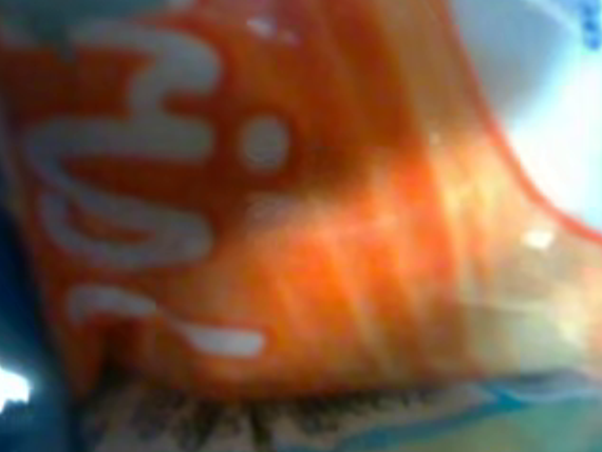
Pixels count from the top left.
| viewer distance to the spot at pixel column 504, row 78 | 4.0 in. |
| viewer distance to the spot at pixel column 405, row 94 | 3.9 in. |
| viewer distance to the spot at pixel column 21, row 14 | 3.6 in. |
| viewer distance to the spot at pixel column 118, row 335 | 3.9 in. |
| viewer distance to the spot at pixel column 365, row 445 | 4.0 in. |
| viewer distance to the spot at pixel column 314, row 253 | 4.0 in. |
